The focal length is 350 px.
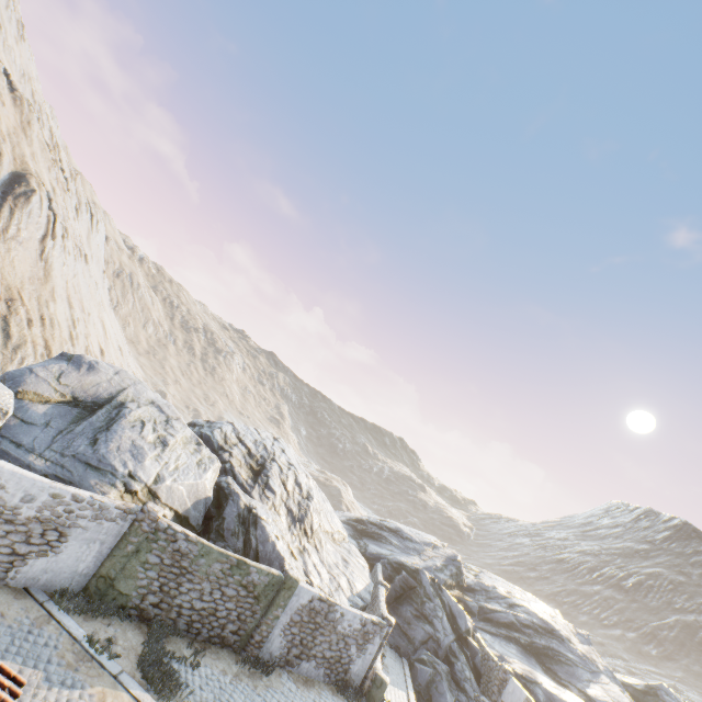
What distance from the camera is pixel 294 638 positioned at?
1459 centimetres

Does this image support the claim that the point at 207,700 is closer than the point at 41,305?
Yes

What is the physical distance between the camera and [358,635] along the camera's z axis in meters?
15.9

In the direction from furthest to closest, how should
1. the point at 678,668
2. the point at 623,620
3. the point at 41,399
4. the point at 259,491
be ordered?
1. the point at 623,620
2. the point at 678,668
3. the point at 259,491
4. the point at 41,399

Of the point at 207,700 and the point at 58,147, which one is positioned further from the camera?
the point at 58,147

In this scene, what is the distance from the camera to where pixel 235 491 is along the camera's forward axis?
1762 cm

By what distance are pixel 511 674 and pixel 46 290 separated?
146 feet

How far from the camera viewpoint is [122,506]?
11.9 m

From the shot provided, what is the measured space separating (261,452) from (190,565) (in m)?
12.3

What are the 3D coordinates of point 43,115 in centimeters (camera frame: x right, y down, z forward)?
(-4339, -3318, 4950)

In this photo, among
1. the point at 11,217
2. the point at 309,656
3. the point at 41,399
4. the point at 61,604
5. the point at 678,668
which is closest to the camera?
the point at 61,604

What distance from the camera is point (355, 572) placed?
24.0 m

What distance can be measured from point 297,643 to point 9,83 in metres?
56.0

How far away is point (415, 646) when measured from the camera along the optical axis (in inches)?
888

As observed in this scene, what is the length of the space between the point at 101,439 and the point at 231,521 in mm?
6732

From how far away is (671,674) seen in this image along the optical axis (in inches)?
2625

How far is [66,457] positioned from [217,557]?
6490mm

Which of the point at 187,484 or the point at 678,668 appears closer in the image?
the point at 187,484

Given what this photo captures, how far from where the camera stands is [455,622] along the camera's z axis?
24.6 m

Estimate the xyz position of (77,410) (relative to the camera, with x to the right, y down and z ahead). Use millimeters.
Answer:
(-11403, 2491, 14625)

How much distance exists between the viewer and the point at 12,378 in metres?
13.4

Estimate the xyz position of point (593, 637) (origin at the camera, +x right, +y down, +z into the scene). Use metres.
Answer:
(50.40, 59.50, 72.81)

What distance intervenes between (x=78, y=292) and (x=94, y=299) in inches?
311
